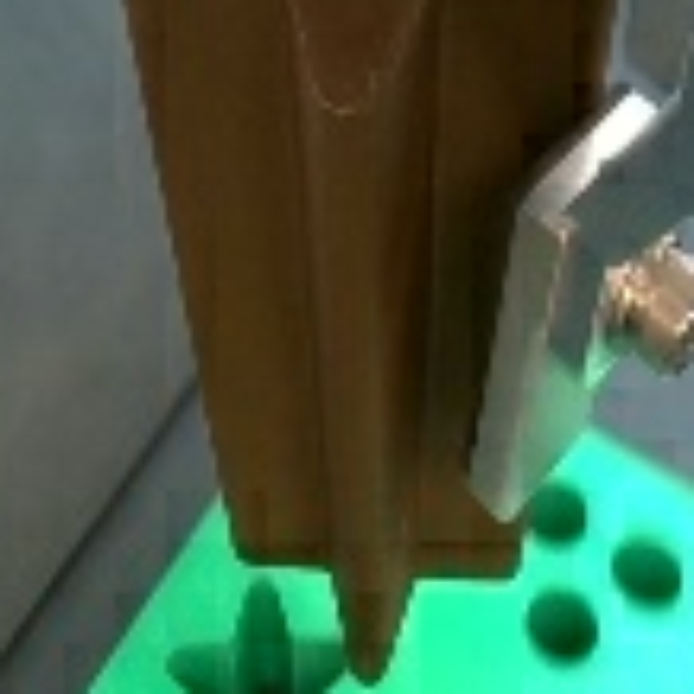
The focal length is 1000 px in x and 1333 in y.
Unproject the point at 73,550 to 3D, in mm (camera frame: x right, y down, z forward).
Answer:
(-102, 57, 364)

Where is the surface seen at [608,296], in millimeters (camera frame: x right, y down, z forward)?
(29, -4, 115)

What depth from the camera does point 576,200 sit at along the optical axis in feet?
0.36

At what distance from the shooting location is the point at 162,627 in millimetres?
296

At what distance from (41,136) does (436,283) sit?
0.27 meters

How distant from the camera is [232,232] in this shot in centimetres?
12.7

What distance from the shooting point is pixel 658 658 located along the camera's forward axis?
0.29 metres

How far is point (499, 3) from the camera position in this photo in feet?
0.37

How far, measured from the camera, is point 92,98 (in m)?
0.39

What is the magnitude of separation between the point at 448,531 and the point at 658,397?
26.7cm

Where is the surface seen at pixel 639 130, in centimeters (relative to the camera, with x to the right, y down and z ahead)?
(3.1, -1.7, 11.1)

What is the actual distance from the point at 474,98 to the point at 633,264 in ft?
0.08

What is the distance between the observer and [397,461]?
0.14 metres

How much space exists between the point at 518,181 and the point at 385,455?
3.3 centimetres

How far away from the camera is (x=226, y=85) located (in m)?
0.12

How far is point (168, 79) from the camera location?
4.56 inches
